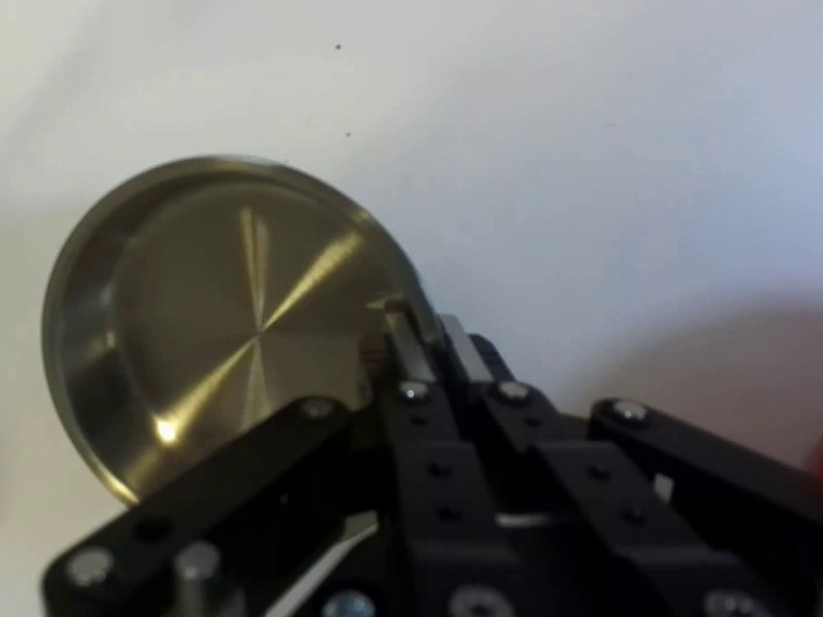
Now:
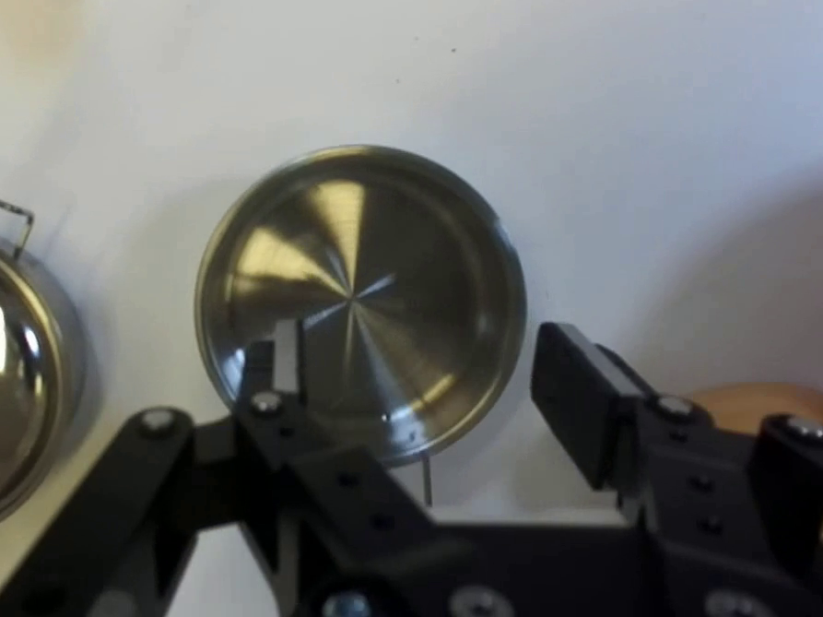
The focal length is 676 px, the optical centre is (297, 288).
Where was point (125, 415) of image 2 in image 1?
out of view
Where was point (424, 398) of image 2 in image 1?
hidden
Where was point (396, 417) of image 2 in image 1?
hidden
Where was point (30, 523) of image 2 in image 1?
out of view
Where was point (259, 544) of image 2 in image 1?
on the gripper
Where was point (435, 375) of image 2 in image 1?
hidden
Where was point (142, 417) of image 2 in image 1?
on the gripper
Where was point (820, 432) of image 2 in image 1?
on the gripper
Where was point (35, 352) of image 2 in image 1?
out of view
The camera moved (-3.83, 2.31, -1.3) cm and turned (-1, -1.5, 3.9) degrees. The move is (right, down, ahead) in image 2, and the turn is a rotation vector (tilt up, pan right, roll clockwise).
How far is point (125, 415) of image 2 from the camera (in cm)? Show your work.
In image 1: out of view, so can't triangulate
Depth ≈ 23.8 cm
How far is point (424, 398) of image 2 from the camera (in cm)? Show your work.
In image 1: hidden, so can't triangulate
Depth ≈ 21.1 cm
